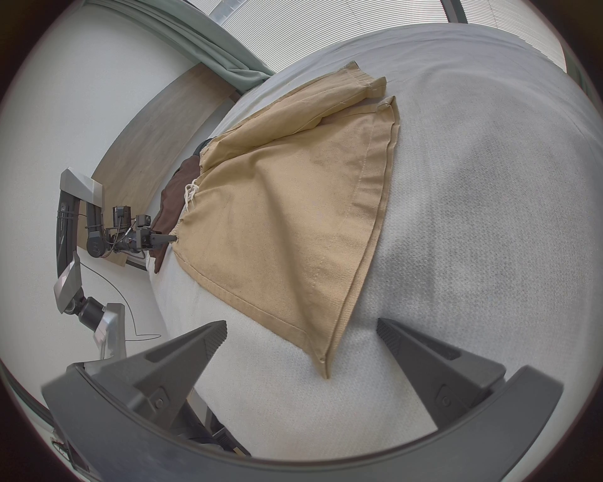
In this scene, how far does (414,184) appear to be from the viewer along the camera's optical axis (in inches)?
3.63

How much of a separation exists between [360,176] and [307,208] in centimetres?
4.9

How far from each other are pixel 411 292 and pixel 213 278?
184 mm

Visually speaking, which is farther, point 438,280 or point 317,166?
point 317,166

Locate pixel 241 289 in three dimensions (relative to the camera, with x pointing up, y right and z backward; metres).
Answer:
(-0.045, -0.055, -0.143)

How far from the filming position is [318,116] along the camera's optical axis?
16.3cm

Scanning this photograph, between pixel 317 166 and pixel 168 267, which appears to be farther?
pixel 168 267

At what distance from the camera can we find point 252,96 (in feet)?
2.390

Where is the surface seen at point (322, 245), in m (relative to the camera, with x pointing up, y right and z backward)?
(-0.003, 0.014, -0.108)

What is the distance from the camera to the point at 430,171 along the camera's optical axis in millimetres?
87

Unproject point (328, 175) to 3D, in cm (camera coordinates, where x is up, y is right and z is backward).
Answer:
(5.8, 2.4, -13.6)

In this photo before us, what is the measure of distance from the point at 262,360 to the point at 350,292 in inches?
3.49

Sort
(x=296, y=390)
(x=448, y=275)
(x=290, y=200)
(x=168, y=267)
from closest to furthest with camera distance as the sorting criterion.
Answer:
(x=448, y=275) → (x=296, y=390) → (x=290, y=200) → (x=168, y=267)

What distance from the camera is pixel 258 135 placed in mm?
204

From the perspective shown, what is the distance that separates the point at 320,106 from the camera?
0.157 meters

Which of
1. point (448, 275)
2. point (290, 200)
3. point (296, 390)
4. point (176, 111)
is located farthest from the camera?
point (176, 111)

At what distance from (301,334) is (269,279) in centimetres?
5.2

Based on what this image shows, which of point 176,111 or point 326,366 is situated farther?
point 176,111

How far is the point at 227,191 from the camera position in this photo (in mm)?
218

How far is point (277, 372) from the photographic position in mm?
97

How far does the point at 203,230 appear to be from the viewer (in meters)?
0.224

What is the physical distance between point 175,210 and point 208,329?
1.642 ft

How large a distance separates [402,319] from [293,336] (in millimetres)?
70
